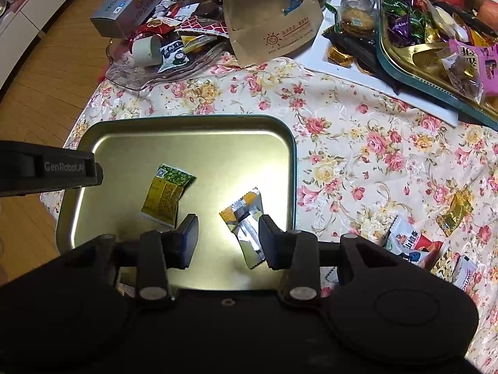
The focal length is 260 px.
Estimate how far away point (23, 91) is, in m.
1.079
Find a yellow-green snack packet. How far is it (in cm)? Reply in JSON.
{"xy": [169, 193], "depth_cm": 28.8}
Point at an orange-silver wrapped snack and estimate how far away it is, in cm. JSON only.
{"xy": [244, 224], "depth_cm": 25.9}
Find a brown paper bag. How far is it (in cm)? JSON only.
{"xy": [265, 8], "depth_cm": 28.4}
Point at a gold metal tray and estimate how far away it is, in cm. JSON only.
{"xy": [258, 138], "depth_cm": 30.5}
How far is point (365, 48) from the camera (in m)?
0.282
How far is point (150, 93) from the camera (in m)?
0.356
